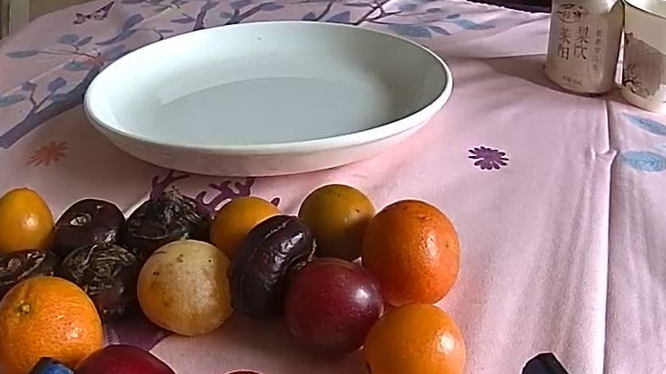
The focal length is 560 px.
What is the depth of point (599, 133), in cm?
35.6
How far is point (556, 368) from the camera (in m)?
0.10
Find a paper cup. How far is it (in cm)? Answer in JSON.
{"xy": [662, 30], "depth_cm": 34.1}
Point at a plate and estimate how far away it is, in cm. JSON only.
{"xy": [284, 94], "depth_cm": 42.0}
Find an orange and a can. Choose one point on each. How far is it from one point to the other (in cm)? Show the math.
Orange: at (413, 349), depth: about 18.1 cm
Can: at (582, 49), depth: about 39.8 cm
Gap across the image: about 26.2 cm
Depth gap = 39.8 - 18.1 = 21.7 cm
Straight-line distance = sqrt(gap across the image^2 + depth gap^2) = sqrt(26.2^2 + 21.7^2) = 34.0 cm
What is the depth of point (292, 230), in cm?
22.1
